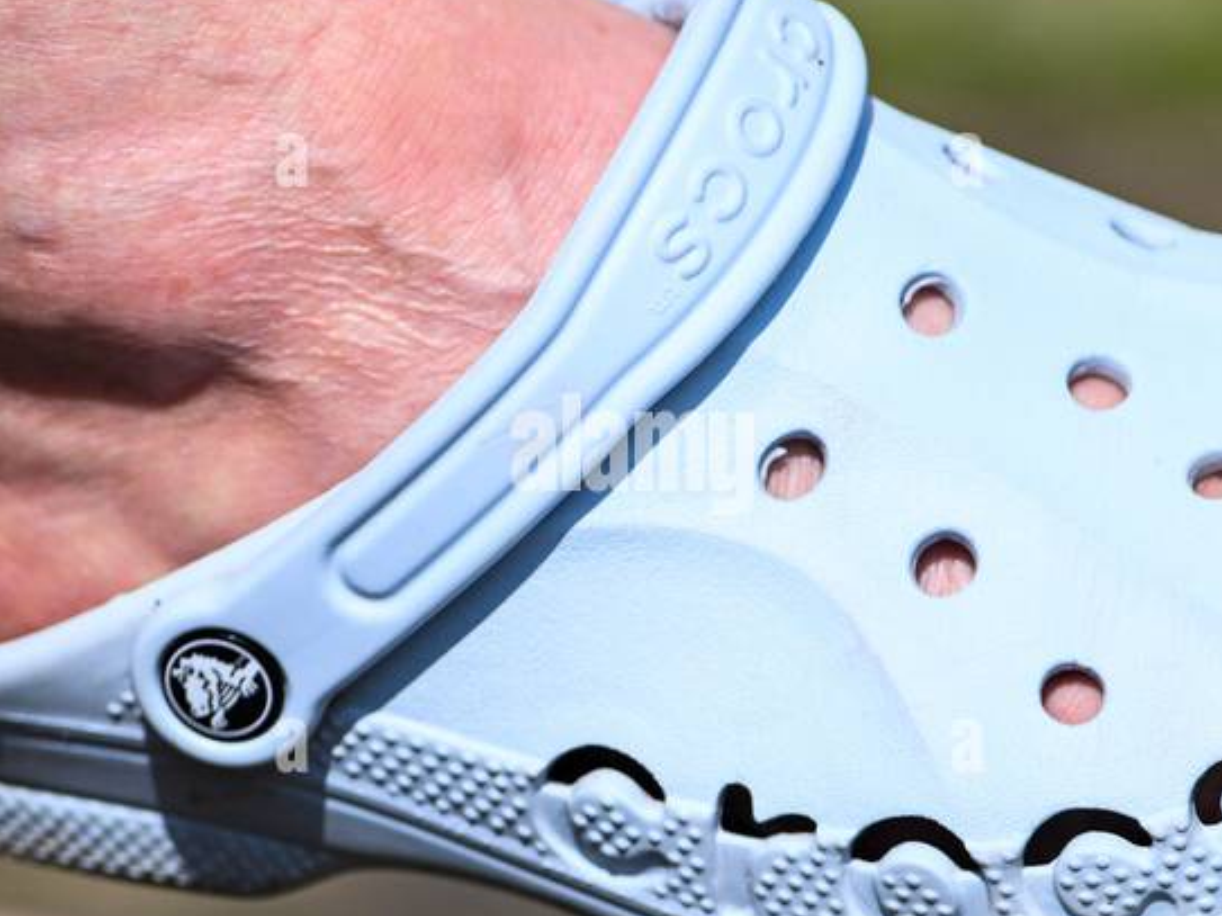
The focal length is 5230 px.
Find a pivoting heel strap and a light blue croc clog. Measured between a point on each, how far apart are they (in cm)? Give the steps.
Pivoting heel strap: pixel (545, 367), depth: about 66.7 cm
Light blue croc clog: pixel (874, 575), depth: about 68.1 cm
Gap in the image plane: about 5.0 cm
Depth gap = 68.1 - 66.7 = 1.4 cm
Straight-line distance = sqrt(gap in the image plane^2 + depth gap^2) = sqrt(5.0^2 + 1.4^2) = 5.2 cm
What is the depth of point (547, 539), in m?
0.679
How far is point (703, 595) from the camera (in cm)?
68.2
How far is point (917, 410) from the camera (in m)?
0.685
